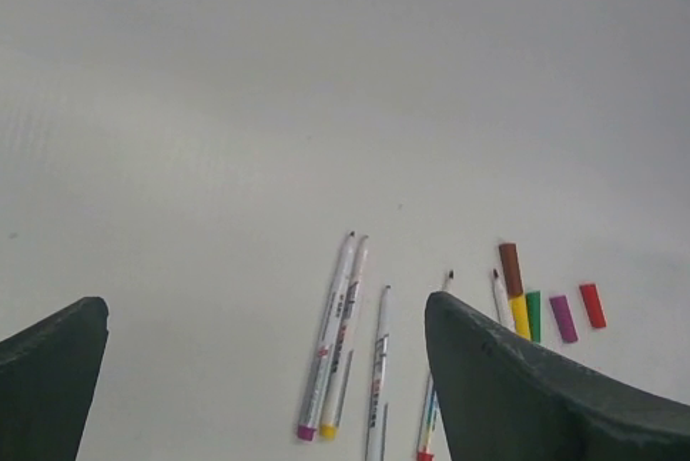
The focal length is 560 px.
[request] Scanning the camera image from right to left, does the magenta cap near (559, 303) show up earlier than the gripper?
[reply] Yes
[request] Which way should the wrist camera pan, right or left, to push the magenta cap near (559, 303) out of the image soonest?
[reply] Left
